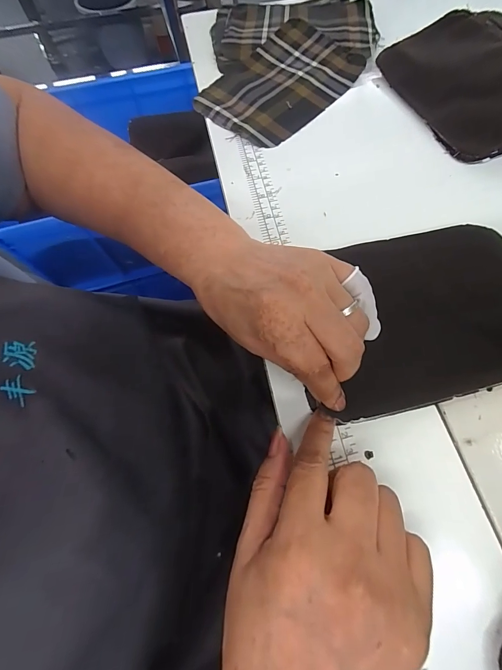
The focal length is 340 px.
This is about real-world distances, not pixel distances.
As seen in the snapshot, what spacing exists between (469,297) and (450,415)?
0.091 meters

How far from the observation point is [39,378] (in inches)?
8.87

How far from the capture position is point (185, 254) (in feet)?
0.752

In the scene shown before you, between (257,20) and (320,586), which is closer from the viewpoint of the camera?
(320,586)

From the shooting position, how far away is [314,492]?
0.616ft

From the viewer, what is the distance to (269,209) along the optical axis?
0.994 ft

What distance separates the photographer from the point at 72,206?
0.275m

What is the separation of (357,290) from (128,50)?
1967mm

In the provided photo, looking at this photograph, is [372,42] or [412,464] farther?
[372,42]

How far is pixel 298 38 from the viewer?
367mm

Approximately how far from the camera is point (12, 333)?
0.219 m

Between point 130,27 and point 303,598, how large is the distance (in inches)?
77.06

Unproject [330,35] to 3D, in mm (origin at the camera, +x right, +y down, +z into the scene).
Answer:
(105, -392, 369)

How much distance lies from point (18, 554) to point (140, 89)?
0.755 meters

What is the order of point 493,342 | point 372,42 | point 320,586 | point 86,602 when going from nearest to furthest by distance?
point 320,586, point 86,602, point 493,342, point 372,42

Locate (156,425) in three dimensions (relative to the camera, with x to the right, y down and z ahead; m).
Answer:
(-0.064, 0.059, 0.278)

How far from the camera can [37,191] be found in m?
0.280

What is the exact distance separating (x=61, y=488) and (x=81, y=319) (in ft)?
0.318

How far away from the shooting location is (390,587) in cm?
16.7

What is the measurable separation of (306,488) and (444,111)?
1.238 feet

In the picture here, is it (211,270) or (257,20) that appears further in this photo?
(257,20)

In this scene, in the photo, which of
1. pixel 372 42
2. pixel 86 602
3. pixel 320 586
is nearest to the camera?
pixel 320 586

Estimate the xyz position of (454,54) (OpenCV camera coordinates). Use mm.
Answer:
(225, -310, 300)
